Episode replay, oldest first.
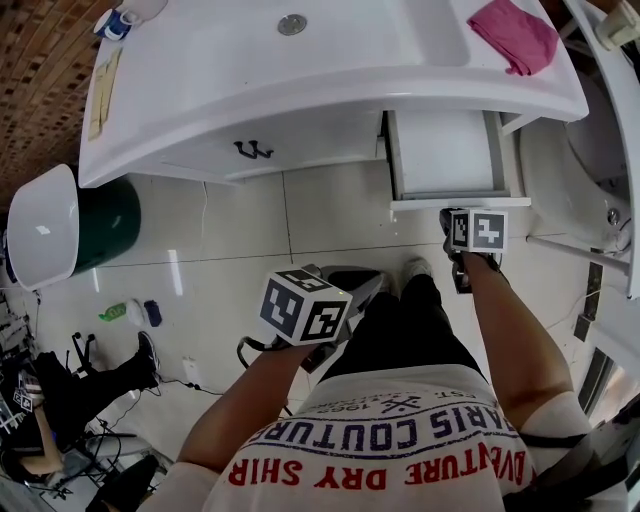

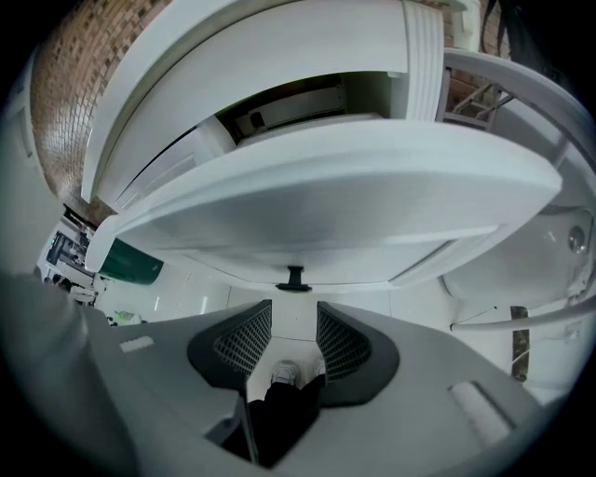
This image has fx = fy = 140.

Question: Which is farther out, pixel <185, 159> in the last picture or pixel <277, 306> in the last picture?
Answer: Pixel <277, 306> in the last picture

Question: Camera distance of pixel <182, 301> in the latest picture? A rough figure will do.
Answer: 30 inches

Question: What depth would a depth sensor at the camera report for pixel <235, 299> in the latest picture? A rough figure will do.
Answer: 27 inches

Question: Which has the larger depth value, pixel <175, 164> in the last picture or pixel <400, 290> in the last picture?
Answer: Pixel <400, 290> in the last picture

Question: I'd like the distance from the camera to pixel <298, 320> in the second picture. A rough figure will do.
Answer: 22 inches

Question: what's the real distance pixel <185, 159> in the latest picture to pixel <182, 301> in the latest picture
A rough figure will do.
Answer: 40 inches

